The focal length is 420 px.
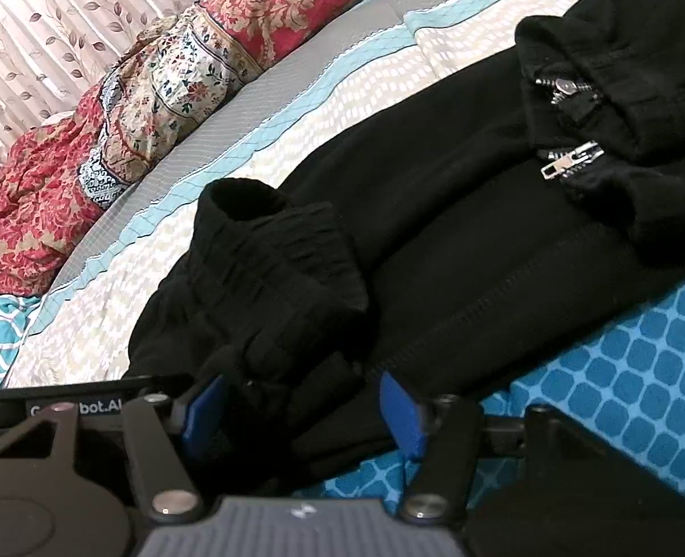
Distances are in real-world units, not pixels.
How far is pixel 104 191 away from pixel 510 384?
0.845 meters

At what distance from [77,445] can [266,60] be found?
29.12 inches

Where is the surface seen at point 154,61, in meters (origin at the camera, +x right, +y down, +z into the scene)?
(-0.433, -0.518, 0.848)

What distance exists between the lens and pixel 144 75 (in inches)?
33.52

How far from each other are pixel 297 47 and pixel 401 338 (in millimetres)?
660

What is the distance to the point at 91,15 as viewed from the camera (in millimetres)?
1027

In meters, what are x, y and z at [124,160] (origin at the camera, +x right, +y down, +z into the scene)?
(-0.418, -0.232, 0.729)

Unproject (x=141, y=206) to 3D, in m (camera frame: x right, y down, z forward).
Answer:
(-0.328, -0.119, 0.639)

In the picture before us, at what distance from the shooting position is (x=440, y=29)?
35.8 centimetres

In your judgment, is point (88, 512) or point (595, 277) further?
point (595, 277)

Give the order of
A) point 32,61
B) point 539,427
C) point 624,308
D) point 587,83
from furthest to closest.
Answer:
point 32,61
point 587,83
point 624,308
point 539,427

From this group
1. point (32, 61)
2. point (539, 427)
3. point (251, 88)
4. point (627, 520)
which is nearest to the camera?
point (627, 520)

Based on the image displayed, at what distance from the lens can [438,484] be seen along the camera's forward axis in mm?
63

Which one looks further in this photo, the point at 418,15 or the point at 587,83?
the point at 418,15

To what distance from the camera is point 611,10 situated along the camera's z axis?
0.167 meters

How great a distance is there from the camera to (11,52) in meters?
1.018

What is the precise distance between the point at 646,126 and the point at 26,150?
1467 mm

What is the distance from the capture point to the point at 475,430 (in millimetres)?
83

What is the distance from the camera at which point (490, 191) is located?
18.2 centimetres

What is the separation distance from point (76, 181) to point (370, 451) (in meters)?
0.891

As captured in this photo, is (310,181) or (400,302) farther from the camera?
(310,181)

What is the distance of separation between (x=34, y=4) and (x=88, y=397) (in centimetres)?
158.0

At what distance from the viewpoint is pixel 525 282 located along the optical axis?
0.475 ft
